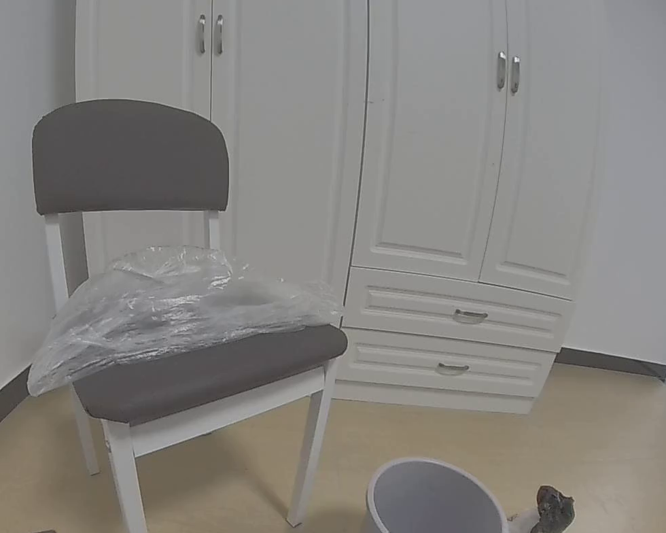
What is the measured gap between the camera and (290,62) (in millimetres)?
903

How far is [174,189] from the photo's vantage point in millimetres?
644

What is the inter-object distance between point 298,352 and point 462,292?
77.3 centimetres

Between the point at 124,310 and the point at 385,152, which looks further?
the point at 385,152

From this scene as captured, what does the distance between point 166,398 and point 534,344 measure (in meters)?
1.22

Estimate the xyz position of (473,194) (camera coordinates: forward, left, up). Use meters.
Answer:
(1.040, -0.398, 0.212)

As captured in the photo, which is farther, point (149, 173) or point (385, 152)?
point (385, 152)

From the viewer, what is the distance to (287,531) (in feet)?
1.90

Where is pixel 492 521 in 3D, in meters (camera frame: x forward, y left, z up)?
(0.462, -0.281, -0.367)

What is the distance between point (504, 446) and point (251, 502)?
2.734 ft

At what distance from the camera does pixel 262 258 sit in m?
1.00

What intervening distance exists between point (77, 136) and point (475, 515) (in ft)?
3.03

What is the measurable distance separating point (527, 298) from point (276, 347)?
0.97 meters

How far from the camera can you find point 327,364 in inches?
20.94

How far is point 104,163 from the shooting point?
1.754ft

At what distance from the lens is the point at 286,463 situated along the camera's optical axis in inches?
31.16

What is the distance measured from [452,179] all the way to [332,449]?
804 millimetres

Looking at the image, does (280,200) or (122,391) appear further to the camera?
(280,200)

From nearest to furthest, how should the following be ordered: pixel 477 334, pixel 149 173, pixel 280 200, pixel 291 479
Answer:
1. pixel 149 173
2. pixel 291 479
3. pixel 280 200
4. pixel 477 334

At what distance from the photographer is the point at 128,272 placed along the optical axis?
445mm

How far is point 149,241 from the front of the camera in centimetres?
94.1

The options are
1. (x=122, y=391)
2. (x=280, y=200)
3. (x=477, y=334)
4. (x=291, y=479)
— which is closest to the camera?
(x=122, y=391)

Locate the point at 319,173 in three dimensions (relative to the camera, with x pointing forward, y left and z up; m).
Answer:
(0.973, 0.029, 0.248)
